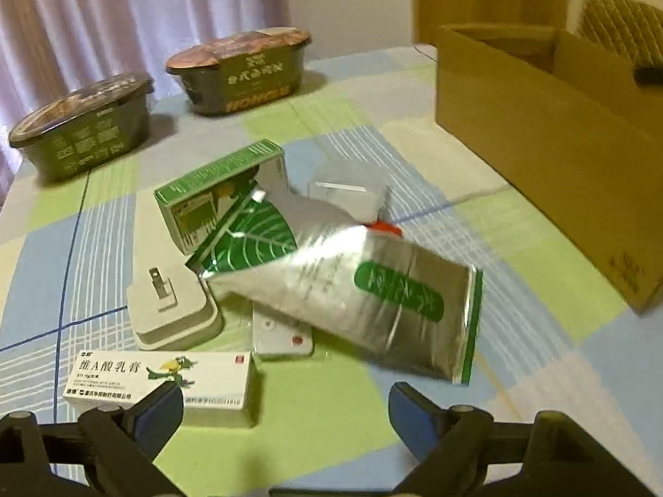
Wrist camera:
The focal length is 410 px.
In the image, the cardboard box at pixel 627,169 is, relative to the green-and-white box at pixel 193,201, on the right.
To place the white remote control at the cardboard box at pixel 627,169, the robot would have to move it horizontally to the right in the image.
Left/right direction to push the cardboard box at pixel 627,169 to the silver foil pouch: left.
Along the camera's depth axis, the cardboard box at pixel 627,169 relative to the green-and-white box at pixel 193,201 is closer.
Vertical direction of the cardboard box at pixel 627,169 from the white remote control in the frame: up
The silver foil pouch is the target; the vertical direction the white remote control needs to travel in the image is up.
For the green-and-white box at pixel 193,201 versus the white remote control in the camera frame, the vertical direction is up.
